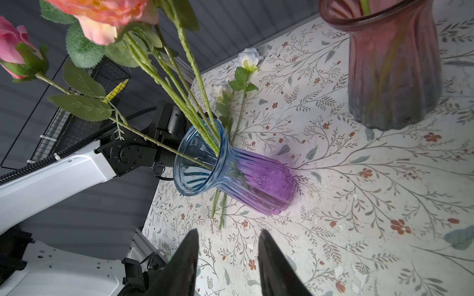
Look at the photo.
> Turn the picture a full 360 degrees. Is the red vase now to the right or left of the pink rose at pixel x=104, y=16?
right
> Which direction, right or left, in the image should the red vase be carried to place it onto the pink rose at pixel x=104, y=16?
left
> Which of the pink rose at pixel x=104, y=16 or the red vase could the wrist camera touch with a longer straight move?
the red vase
